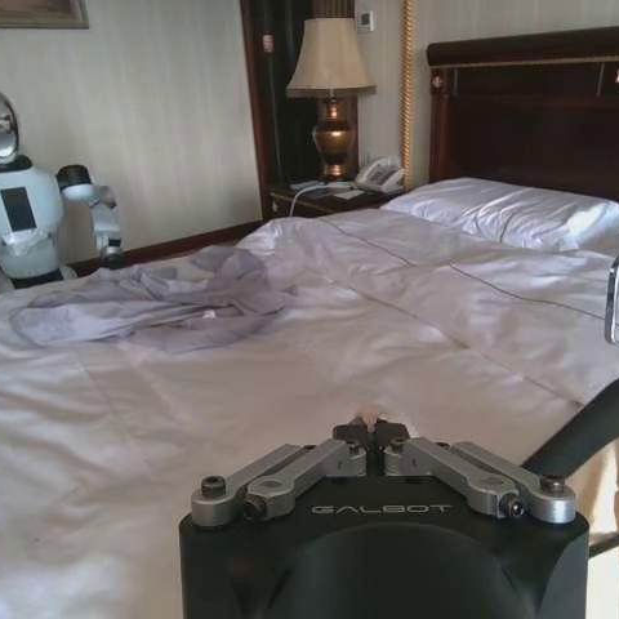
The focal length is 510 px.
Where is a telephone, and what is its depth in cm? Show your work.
Position in the image: (383, 174)
Edge pixels: (359, 174), (404, 174)
Size in pixels = 404 - 359 = 45 px
Real size ≈ 20.9 cm
Distance from the camera = focal length * real size / size in pixels = 510 * 20.9 / 45 = 236.9 cm
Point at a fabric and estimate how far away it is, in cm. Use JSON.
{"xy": [515, 216], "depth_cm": 164.9}
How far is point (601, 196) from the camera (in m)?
1.755
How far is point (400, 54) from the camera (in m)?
2.337
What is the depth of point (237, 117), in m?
3.527
